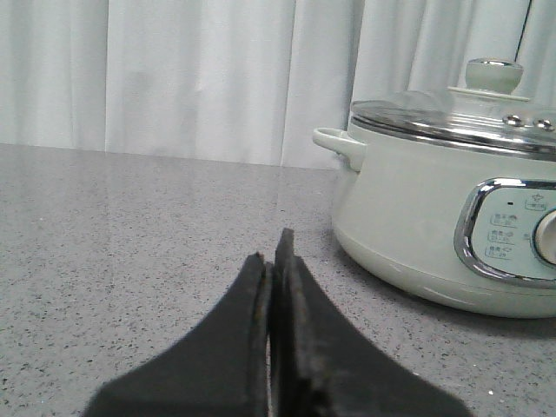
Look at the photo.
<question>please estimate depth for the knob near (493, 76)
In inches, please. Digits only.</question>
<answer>14.4</answer>
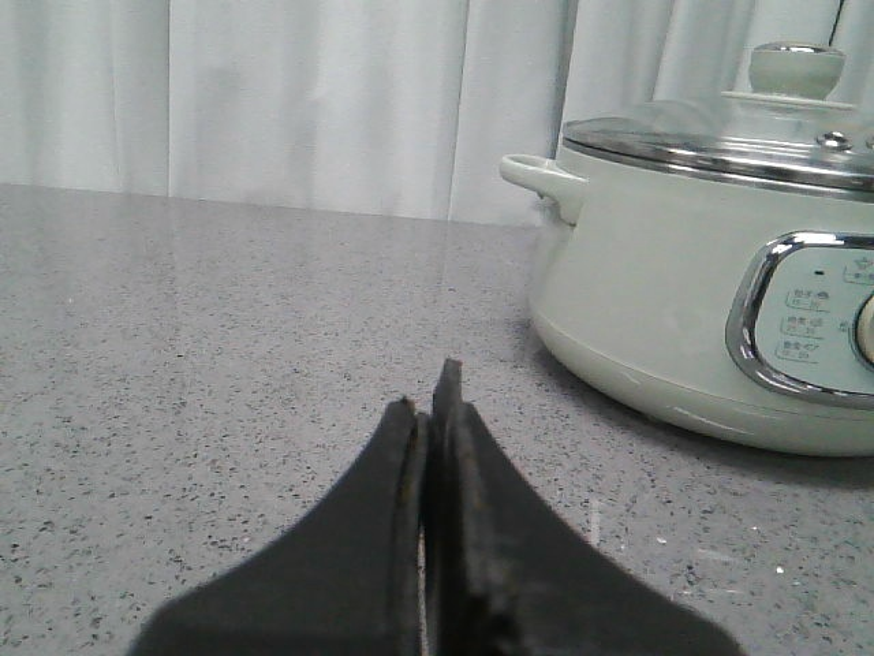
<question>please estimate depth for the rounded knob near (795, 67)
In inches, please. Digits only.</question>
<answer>13.9</answer>
